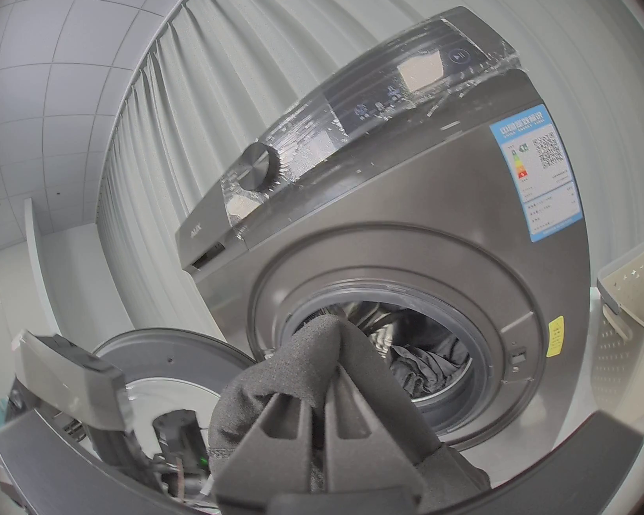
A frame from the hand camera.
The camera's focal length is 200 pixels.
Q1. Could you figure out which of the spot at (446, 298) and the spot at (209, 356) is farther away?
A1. The spot at (209, 356).

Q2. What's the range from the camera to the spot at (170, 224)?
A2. 1213 mm.

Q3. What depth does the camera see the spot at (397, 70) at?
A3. 140 mm.

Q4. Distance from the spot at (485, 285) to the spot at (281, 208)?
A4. 240 mm.

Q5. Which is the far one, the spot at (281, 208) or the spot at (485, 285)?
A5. The spot at (281, 208).

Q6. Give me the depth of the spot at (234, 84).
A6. 765 mm.

